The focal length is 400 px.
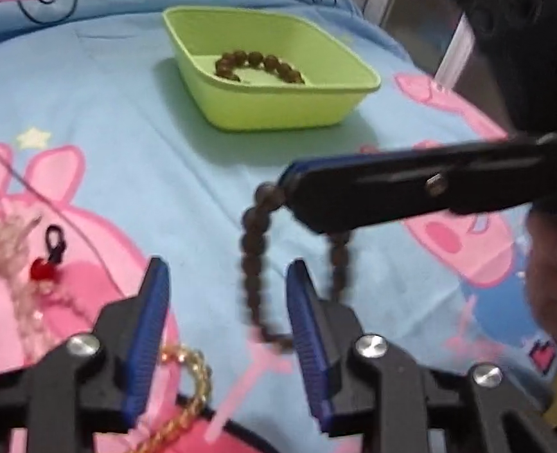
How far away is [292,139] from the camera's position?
1.054 feet

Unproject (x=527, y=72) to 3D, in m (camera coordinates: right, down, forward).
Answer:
(0.111, -0.061, 0.137)

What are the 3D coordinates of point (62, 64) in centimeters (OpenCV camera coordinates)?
(-20.0, -14.9, 30.8)

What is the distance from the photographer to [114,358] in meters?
0.075

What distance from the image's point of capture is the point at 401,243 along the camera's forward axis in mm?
276

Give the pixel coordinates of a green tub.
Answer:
(272, 75)

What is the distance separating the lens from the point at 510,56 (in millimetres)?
143

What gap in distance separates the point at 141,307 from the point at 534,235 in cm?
15.6

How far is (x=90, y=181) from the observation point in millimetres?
230

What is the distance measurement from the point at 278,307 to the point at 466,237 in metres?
0.186

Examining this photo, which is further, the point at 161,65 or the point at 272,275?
the point at 161,65

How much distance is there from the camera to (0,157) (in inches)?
8.53

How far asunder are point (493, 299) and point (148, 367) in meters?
0.269

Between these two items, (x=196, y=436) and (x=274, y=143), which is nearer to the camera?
(x=196, y=436)

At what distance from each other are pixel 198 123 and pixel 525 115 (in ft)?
0.777

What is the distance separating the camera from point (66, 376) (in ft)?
0.210

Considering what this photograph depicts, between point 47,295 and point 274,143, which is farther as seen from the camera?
point 274,143

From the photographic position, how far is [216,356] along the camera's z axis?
0.184 metres
